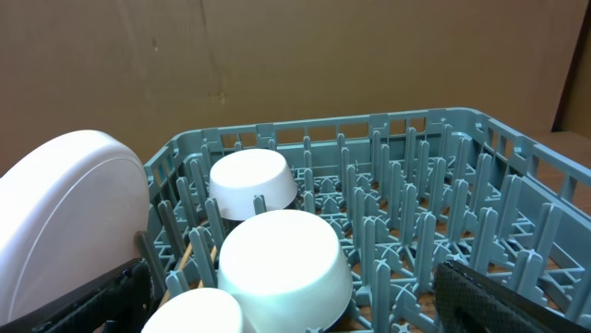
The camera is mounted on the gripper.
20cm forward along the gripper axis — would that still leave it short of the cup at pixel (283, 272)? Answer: no
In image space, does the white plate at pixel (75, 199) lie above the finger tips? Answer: yes
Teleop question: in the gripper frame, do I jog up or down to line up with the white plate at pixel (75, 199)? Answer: down
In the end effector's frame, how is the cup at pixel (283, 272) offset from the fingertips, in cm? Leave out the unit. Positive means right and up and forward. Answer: [-0.7, -8.7, 9.1]
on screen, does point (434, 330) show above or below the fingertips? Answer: below
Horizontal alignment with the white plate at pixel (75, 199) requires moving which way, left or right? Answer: left
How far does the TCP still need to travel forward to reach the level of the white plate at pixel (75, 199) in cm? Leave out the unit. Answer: 8.0
